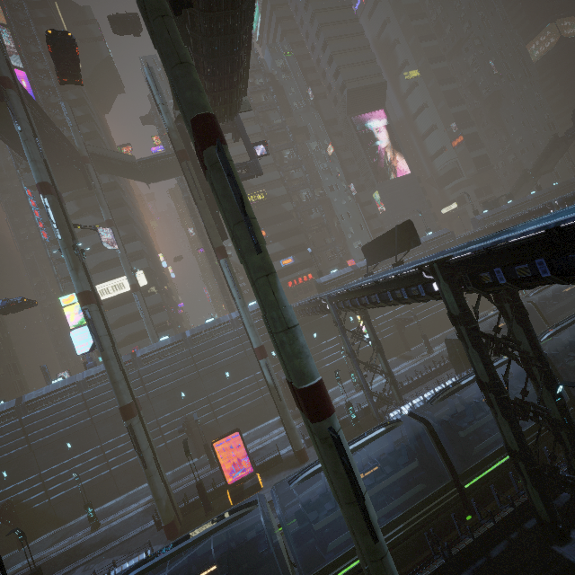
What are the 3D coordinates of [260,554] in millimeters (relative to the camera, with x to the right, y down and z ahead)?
(-1129, 11381, 12242)

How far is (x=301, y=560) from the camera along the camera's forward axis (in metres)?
13.4

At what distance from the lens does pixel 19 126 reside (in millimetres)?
21891

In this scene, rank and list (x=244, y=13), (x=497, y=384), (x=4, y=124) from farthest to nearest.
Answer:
(x=4, y=124) > (x=244, y=13) > (x=497, y=384)

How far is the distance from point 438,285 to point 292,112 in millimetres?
55988

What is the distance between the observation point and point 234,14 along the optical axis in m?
15.3

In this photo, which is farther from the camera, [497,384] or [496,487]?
[496,487]

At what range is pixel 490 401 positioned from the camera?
1216 centimetres

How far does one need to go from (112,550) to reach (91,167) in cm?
4098

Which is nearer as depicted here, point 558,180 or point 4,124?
point 4,124

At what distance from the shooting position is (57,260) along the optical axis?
46750mm

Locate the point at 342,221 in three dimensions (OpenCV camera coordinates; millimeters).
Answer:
(10582, -12647, 55062)

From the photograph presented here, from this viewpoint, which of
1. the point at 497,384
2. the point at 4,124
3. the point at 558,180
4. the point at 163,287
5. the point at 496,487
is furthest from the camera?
the point at 558,180

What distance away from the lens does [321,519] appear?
12805 millimetres

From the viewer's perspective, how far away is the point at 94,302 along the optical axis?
2208cm

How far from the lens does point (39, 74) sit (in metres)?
46.9

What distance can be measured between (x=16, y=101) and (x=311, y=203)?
128ft

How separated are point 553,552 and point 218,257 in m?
24.3

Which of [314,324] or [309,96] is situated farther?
[309,96]

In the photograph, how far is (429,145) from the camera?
7450 centimetres

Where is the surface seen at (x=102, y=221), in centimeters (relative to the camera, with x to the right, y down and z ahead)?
(-2900, -1037, 4516)

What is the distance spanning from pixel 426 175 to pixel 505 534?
83.4 m

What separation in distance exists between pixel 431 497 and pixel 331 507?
4.70 m
